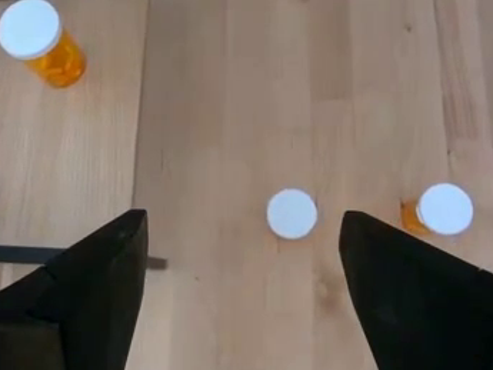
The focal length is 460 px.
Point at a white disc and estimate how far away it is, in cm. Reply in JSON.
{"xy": [289, 212], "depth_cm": 41.9}
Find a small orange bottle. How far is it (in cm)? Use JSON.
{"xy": [35, 40], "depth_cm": 32.4}
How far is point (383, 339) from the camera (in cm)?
8.5
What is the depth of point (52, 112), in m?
0.380
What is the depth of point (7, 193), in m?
0.362
